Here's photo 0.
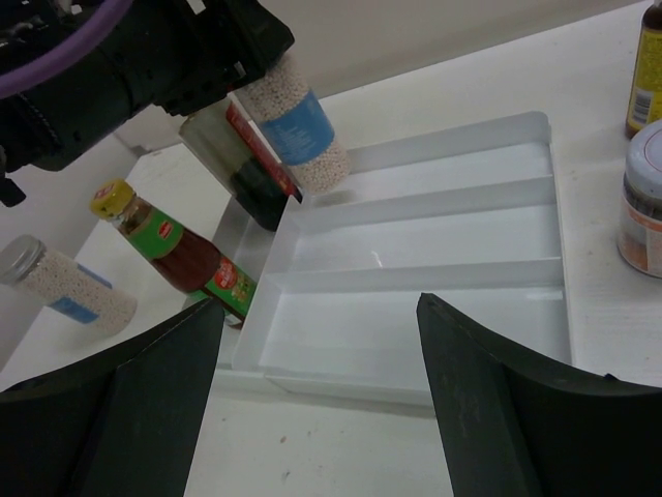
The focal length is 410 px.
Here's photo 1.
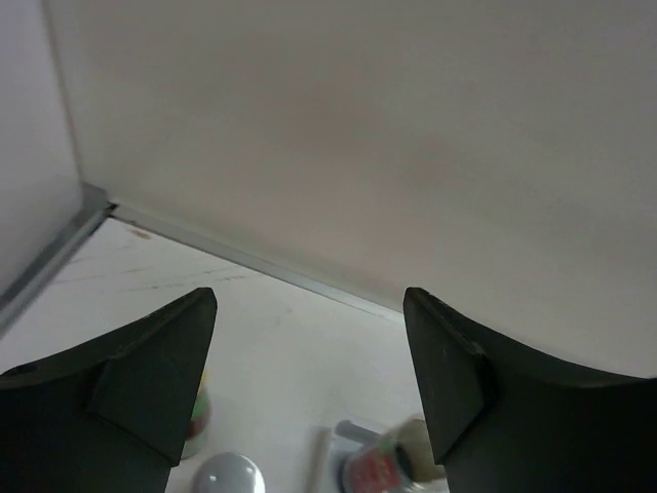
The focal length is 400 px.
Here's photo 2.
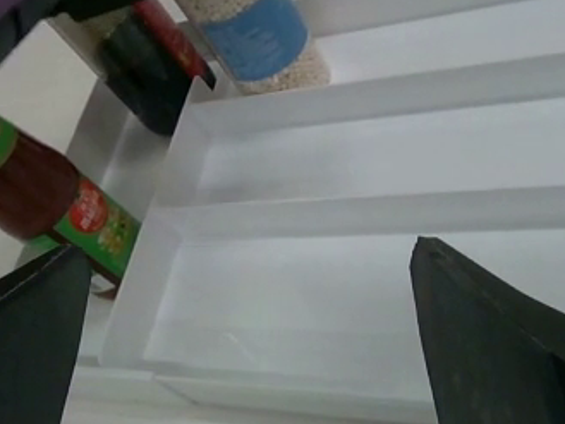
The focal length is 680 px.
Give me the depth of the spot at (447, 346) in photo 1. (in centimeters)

9.9

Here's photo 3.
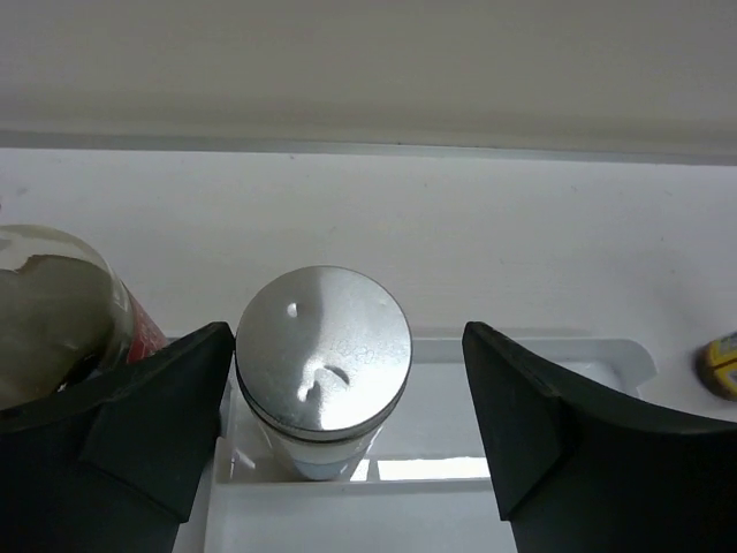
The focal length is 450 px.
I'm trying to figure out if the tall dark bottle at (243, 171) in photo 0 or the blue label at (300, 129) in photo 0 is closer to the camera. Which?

blue label

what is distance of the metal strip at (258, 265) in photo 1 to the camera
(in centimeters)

62.0

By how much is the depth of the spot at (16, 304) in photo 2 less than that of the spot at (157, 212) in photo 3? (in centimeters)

24.3

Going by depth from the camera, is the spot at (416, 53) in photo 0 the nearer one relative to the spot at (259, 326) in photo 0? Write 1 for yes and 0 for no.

0

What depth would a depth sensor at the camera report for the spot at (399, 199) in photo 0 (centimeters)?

39.1

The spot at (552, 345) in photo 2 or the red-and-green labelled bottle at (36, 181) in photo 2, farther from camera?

red-and-green labelled bottle at (36, 181) in photo 2

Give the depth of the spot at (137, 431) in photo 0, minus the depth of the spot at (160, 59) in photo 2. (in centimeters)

-34.9

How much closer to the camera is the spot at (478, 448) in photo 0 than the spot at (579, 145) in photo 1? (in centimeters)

30.2

